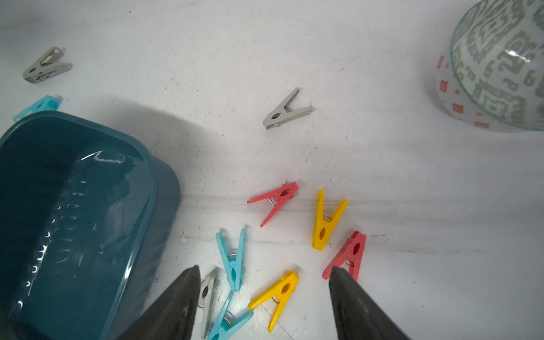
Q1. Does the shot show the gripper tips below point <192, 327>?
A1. no

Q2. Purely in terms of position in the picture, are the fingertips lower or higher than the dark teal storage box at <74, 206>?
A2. lower

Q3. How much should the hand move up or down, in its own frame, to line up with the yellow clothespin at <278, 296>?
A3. down: 0.095 m

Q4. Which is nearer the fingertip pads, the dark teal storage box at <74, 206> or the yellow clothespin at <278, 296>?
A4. the yellow clothespin

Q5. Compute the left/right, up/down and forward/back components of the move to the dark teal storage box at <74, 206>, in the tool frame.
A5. left: 0.226 m, down: 0.046 m, forward: 0.117 m

